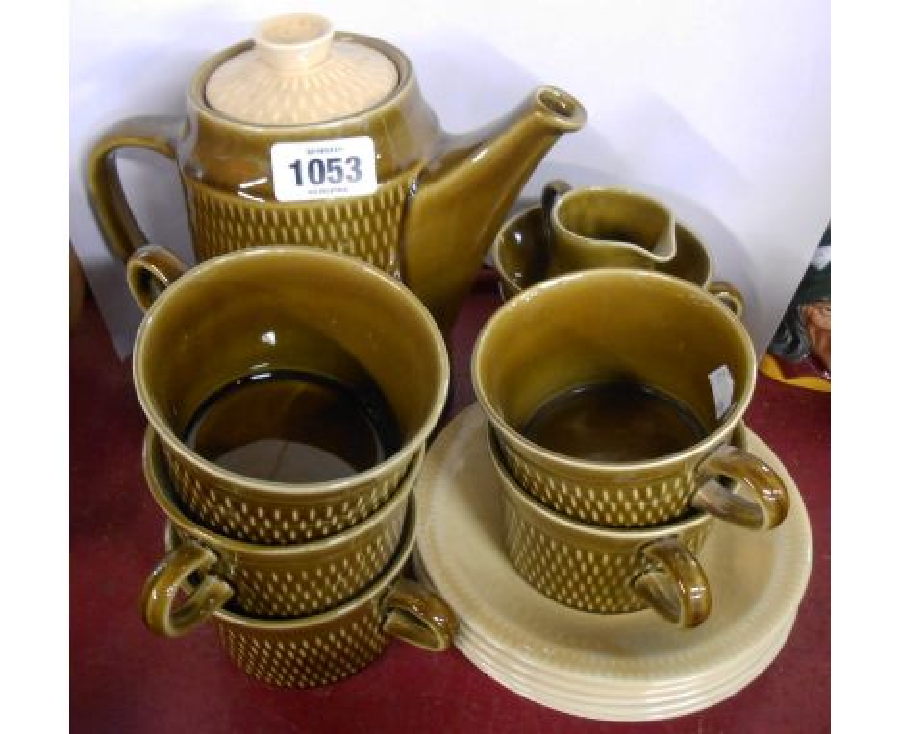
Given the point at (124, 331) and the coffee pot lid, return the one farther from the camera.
The point at (124, 331)
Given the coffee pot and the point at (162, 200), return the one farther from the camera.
The point at (162, 200)
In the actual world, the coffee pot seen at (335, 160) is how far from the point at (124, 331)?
About 9 in
